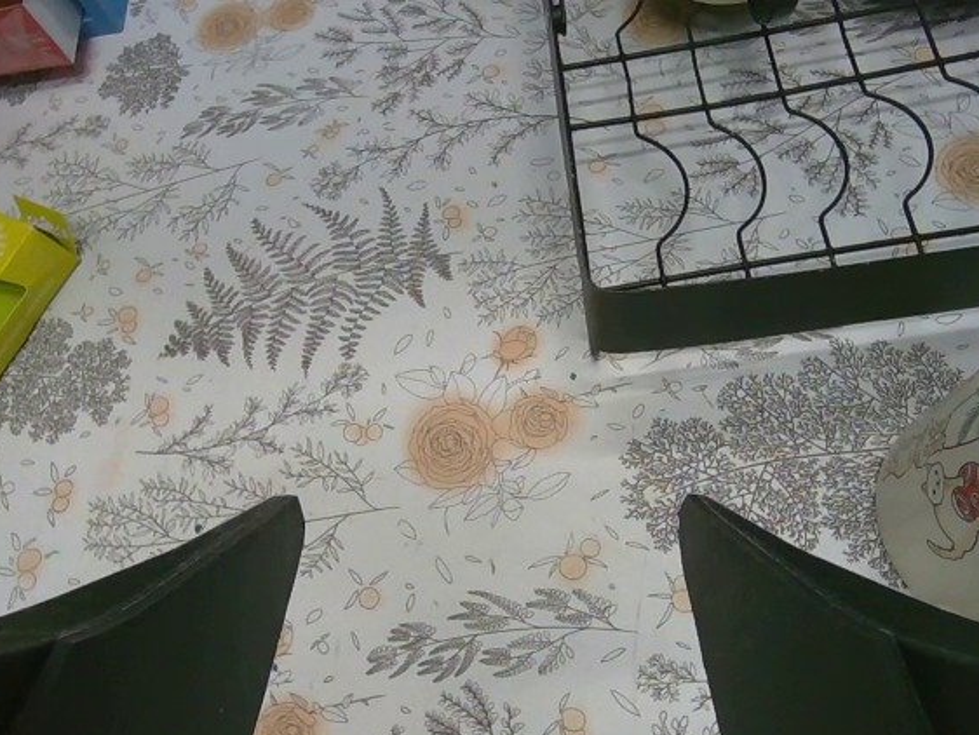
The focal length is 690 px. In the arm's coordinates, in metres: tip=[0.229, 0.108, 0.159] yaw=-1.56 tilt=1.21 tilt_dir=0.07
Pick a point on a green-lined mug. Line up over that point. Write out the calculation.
Green-lined mug: pixel (964, 483)
Spot straight below the gripper: (547, 586)
Offset right in the image ~ 0.134 m
Offset up in the image ~ 0.021 m
Image right, in the arm's axes = (cos(yaw), sin(yaw)) = (cos(-1.56), sin(-1.56)) = (0.011, -1.000)
Image up, in the arm's axes = (-sin(yaw), cos(yaw)) = (1.000, 0.011)
Move = offset right * image right + offset up * image up = 0.134 * (0.011, -1.000) + 0.021 * (1.000, 0.011) = (0.022, -0.134) m
New position = tip + move = (0.229, 0.108) + (0.022, -0.134) = (0.251, -0.026) m
Distance to move = sqrt(0.022**2 + (-0.134)**2) = 0.136 m
Lined up to begin with (within 0.02 m)? 0.136 >= 0.02, so no
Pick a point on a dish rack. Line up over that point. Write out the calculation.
Dish rack: pixel (688, 105)
Spot straight below the gripper: (547, 586)
Offset right in the image ~ 0.079 m
Offset up in the image ~ 0.241 m
Image right, in the arm's axes = (cos(yaw), sin(yaw)) = (cos(-1.56), sin(-1.56)) = (0.011, -1.000)
Image up, in the arm's axes = (-sin(yaw), cos(yaw)) = (1.000, 0.011)
Move = offset right * image right + offset up * image up = 0.079 * (0.011, -1.000) + 0.241 * (1.000, 0.011) = (0.242, -0.076) m
New position = tip + move = (0.229, 0.108) + (0.242, -0.076) = (0.471, 0.032) m
Distance to move = sqrt(0.242**2 + (-0.076)**2) = 0.254 m
Lined up to begin with (within 0.02 m)? 0.254 >= 0.02, so no
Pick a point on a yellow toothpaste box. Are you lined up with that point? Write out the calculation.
Yellow toothpaste box: pixel (7, 265)
Spot straight below the gripper: (547, 586)
Offset right in the image ~ -0.269 m
Offset up in the image ~ 0.158 m
Image right, in the arm's axes = (cos(yaw), sin(yaw)) = (cos(-1.56), sin(-1.56)) = (0.011, -1.000)
Image up, in the arm's axes = (-sin(yaw), cos(yaw)) = (1.000, 0.011)
Move = offset right * image right + offset up * image up = -0.269 * (0.011, -1.000) + 0.158 * (1.000, 0.011) = (0.155, 0.271) m
New position = tip + move = (0.229, 0.108) + (0.155, 0.271) = (0.384, 0.379) m
Distance to move = sqrt(0.155**2 + 0.271**2) = 0.312 m
Lined up (within 0.02 m)? 0.312 >= 0.02, so no
